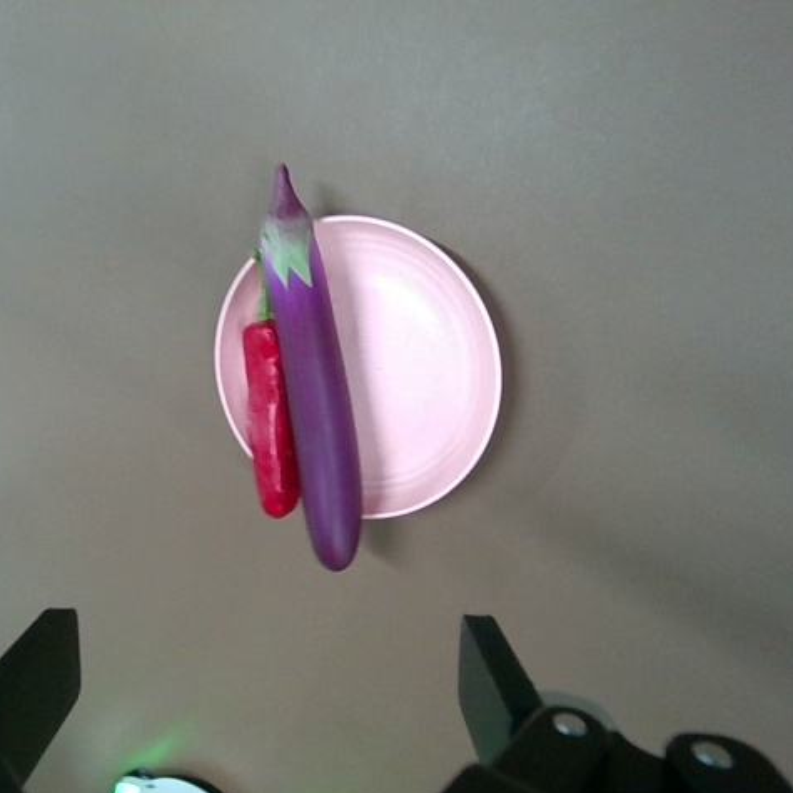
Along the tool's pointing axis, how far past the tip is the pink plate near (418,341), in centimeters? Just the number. 25.6
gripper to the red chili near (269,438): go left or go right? left
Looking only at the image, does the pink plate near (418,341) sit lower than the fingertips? no
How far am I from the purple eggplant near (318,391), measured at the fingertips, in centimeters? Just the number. 24.1
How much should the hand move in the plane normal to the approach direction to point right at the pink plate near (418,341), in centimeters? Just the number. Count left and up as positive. (-7.8, 8.2)
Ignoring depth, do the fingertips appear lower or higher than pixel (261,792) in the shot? higher
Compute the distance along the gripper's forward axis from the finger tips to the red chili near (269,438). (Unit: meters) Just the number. 0.275
